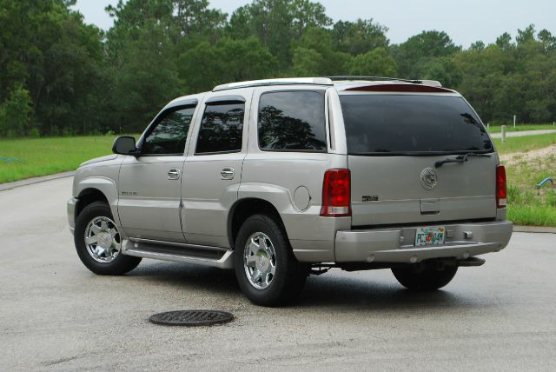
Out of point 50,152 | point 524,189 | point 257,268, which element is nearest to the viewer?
point 257,268

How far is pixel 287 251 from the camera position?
7.70 m

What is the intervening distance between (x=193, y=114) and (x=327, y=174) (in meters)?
2.22

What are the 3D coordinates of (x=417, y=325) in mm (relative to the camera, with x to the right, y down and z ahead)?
(1085, 1085, 7117)

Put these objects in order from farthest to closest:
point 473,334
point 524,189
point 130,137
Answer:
1. point 524,189
2. point 130,137
3. point 473,334

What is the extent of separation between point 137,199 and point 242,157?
5.76 feet

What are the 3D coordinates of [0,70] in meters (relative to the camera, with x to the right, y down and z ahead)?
(-20.71, -8.59, 68.25)

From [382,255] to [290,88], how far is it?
1.76m

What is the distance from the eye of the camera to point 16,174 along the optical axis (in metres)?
30.1

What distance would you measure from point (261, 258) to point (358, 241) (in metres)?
1.09

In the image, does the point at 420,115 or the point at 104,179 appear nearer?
the point at 420,115

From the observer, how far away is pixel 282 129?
26.3 ft

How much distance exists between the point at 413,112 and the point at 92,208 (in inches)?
158

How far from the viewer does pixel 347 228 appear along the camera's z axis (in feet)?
24.1

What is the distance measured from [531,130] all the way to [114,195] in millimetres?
58149

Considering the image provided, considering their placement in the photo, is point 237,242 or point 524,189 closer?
point 237,242

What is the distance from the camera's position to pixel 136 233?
376 inches

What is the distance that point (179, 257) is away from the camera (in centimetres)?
892

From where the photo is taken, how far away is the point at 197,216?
8656 mm

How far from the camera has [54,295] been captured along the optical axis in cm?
860

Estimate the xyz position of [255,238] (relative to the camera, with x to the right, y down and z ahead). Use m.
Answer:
(-0.19, 0.46, 8.05)

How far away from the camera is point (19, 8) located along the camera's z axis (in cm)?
6347

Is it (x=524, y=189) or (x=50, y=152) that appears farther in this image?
(x=50, y=152)
